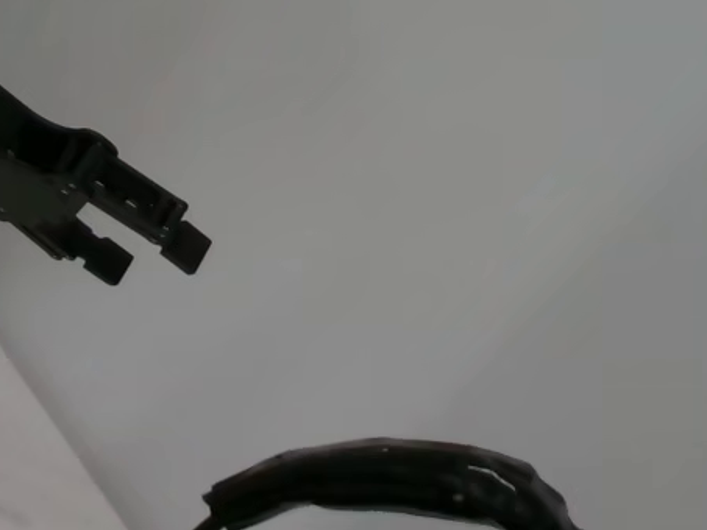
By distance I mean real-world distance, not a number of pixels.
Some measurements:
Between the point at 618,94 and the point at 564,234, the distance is 0.09 m.
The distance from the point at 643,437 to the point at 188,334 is 0.30 m.
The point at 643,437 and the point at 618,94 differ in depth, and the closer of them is the point at 643,437.
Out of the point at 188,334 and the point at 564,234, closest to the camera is the point at 564,234.
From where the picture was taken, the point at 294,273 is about 0.61 m away.
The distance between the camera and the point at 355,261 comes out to 0.60 m.
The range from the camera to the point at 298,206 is 0.63 m.
